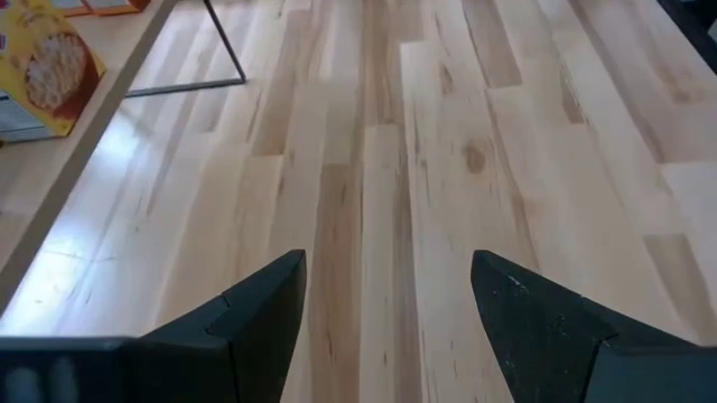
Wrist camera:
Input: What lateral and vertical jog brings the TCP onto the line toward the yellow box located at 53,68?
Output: Shift it 201 mm to the left and 58 mm up.
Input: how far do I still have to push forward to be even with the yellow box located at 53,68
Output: Something like 140 mm.
